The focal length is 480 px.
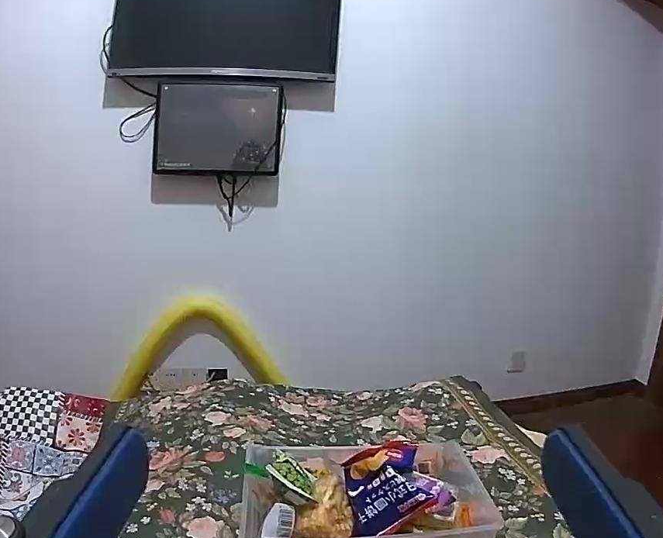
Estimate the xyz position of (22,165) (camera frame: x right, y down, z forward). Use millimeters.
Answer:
(-1025, -354, 1319)

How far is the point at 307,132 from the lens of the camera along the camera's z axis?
151.3 centimetres

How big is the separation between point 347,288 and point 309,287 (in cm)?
13.4

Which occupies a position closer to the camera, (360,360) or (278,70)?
(278,70)

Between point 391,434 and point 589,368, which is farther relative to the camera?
point 589,368

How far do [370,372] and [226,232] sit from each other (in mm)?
734

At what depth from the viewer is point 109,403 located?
3.024 feet

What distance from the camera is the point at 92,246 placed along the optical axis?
4.691 ft

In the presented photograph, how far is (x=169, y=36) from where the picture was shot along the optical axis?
1.288m

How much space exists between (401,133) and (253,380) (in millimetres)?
1003

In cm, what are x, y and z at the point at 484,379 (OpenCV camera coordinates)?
(63.5, 45.7, 187.6)

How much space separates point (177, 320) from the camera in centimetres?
150.6

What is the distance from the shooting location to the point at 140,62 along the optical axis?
50.61 inches

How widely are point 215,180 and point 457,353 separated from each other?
1.117 m

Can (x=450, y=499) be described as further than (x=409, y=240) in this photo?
No

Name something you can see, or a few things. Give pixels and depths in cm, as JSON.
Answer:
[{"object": "yellow-orange bag", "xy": [327, 512], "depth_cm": 39.4}, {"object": "green pack", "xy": [290, 477], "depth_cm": 41.1}, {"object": "blue bag", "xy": [389, 497], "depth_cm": 39.7}]

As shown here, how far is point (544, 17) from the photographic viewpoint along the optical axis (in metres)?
1.603

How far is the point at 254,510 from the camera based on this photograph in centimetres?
41.8
